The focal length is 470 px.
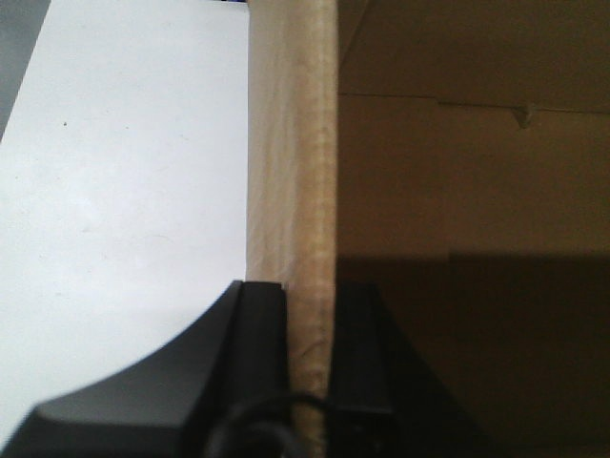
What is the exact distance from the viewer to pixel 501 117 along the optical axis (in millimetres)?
392

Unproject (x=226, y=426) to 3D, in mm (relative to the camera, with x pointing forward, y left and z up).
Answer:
(72, 10, -33)

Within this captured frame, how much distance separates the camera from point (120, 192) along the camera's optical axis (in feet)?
1.586

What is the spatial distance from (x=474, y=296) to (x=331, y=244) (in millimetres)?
286

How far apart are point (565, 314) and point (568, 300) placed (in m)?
0.011

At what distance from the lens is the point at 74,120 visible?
1.689ft

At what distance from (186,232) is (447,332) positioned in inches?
10.33

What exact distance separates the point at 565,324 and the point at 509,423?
0.084m

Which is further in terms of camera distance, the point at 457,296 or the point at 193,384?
the point at 457,296

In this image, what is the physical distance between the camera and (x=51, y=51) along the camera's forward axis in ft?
1.797

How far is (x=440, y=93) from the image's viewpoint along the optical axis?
37.3 centimetres

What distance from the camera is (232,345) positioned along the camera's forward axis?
0.088m

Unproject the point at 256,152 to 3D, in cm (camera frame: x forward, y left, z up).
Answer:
(25.7, 1.9, 3.0)

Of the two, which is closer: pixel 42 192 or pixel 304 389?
pixel 304 389

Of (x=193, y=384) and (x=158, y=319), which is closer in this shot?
(x=193, y=384)

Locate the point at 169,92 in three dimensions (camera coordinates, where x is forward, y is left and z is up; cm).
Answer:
(54.5, 14.0, 13.1)

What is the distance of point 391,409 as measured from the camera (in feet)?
0.233

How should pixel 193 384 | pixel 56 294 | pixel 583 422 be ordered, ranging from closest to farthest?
pixel 193 384, pixel 583 422, pixel 56 294

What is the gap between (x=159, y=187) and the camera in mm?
492

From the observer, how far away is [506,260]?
35.4 cm

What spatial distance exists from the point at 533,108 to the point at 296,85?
34.8 centimetres

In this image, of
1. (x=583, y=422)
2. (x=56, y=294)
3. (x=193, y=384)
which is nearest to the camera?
(x=193, y=384)

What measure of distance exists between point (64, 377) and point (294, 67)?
0.384 m
